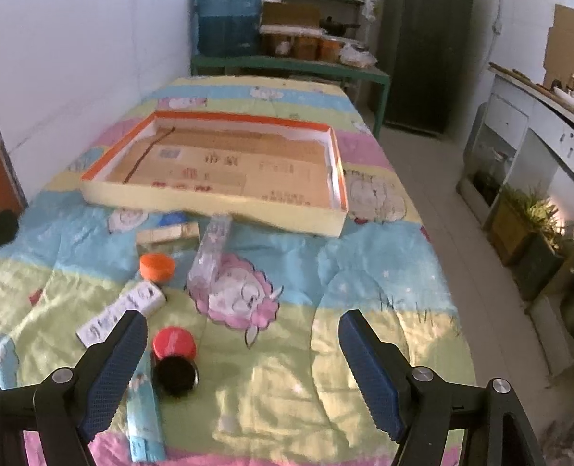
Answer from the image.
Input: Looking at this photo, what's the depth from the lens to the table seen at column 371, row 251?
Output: 29.5 centimeters
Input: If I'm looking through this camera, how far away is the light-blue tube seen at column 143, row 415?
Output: 14.1 centimeters
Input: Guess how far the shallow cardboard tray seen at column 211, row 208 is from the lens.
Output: 28.8 centimeters
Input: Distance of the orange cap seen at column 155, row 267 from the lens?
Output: 22.5 centimeters
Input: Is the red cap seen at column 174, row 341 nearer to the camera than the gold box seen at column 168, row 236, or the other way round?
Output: the red cap
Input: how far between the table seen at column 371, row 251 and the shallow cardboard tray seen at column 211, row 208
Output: 16.7 centimeters
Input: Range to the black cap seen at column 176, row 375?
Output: 16.2 centimeters
